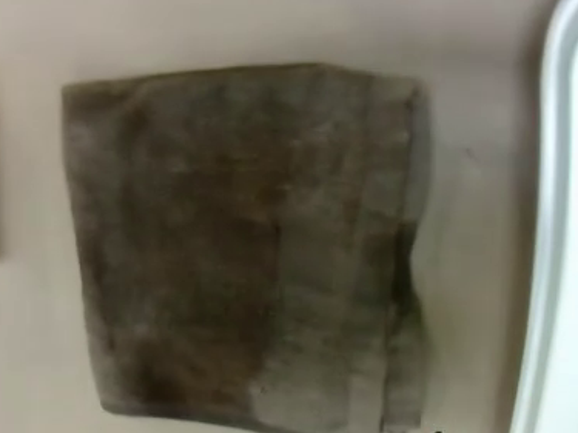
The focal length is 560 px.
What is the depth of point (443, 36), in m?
0.20
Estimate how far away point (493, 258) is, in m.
0.22
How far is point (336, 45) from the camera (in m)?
0.22
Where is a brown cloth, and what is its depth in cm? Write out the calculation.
Pixel: (245, 202)
Opposite edges: (245, 68), (245, 427)
Apparent span = 427 - 68 = 359 px
True span ≈ 16.3 cm
Depth = focal length × true span / apparent span = 560 × 16.3 / 359 = 25.4 cm
